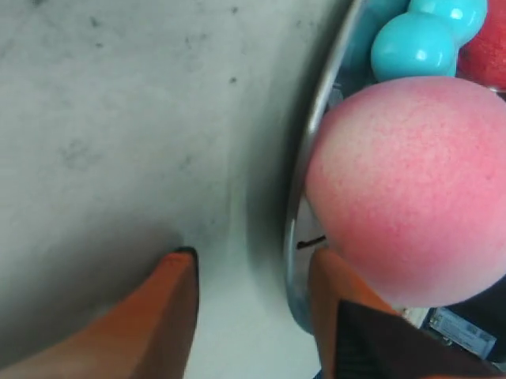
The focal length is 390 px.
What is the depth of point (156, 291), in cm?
8.8
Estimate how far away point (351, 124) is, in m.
0.121
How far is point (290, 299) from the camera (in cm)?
16.1
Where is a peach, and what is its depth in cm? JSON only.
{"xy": [403, 181], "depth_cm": 10.8}
